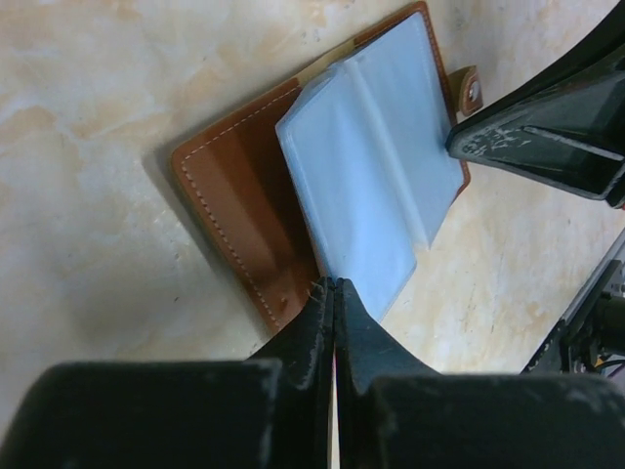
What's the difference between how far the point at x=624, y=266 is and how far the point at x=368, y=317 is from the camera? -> 44.7 cm
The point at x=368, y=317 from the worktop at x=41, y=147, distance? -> 9.3 cm
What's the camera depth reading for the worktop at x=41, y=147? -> 11.0 cm
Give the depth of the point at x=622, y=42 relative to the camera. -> 17.6 cm
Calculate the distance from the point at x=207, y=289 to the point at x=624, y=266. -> 61.9 cm
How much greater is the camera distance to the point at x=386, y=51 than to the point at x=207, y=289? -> 3.9 cm
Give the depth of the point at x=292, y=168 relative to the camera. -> 13.6 cm
